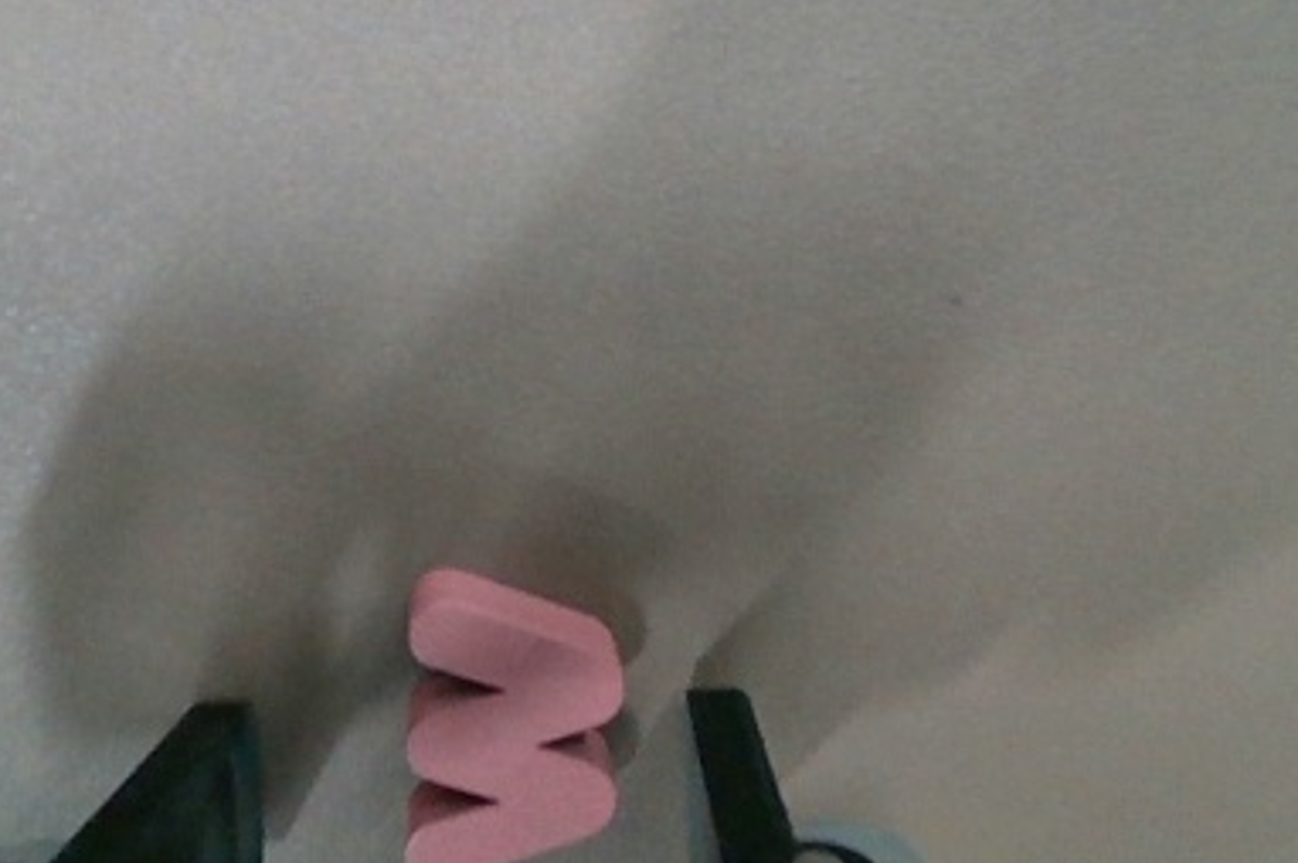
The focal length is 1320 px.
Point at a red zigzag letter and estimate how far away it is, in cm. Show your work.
Pixel: (504, 745)
Edges: (516, 592), (516, 861)
Apparent size = 861 - 592 = 269 px
True size ≈ 3.2 cm
Depth = focal length × true size / apparent size = 1320 × 3.2 / 269 = 15.7 cm
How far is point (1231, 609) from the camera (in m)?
0.158
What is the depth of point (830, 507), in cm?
15.1
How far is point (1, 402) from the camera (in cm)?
14.0
